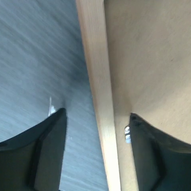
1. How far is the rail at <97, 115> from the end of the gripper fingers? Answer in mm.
That's about 9 millimeters.
